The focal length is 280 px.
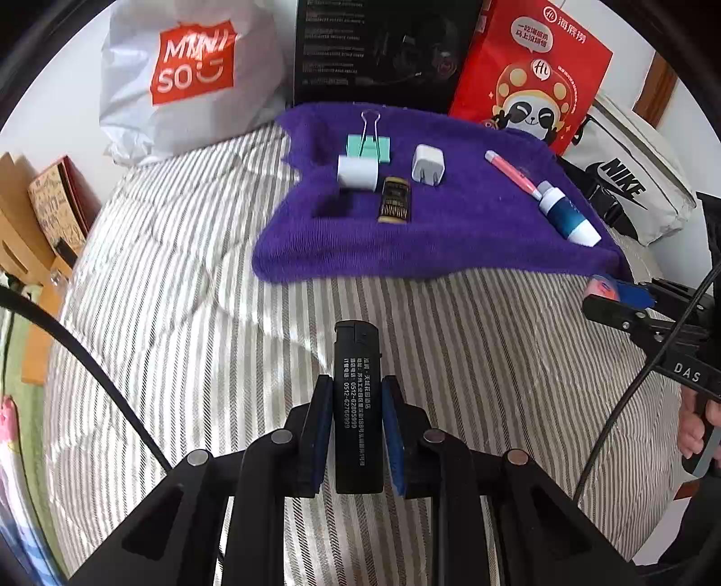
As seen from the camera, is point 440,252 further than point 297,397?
Yes

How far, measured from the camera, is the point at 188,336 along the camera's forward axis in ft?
0.49

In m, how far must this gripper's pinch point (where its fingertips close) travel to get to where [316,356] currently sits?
0.03

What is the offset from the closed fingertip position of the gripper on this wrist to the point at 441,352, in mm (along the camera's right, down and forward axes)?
(52, -11, 32)

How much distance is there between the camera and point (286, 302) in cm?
16.7

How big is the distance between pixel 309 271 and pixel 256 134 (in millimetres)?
226

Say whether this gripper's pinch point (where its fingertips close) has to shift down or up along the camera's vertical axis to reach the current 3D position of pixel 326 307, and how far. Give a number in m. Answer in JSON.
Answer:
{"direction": "up", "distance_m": 0.038}

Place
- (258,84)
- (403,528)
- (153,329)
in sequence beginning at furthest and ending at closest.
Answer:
1. (258,84)
2. (153,329)
3. (403,528)

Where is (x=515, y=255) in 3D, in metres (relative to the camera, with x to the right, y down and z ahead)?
(0.120, -0.043, 0.181)

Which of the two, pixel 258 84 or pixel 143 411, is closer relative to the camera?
pixel 143 411

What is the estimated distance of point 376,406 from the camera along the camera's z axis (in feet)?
0.37

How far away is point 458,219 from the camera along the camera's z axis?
0.702 feet

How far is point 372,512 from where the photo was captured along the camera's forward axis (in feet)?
0.38

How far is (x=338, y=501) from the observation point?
11.7 cm

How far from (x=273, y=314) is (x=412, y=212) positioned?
0.441 ft

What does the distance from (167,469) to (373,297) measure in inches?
6.51

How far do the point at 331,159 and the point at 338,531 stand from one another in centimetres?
27.8

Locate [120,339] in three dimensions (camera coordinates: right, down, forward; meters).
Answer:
(-0.163, 0.018, 0.140)

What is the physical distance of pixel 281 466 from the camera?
6.8 cm

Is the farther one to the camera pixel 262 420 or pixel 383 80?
pixel 383 80

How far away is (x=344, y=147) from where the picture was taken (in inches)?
9.57

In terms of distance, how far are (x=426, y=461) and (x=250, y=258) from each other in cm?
16.5

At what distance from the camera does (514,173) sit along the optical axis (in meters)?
0.26

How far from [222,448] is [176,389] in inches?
1.76

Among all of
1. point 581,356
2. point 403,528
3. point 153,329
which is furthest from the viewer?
point 581,356

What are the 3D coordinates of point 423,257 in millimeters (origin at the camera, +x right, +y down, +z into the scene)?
(43, -35, 170)

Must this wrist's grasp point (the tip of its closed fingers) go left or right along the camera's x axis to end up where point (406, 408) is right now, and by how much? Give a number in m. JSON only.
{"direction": "right", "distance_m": 0.018}
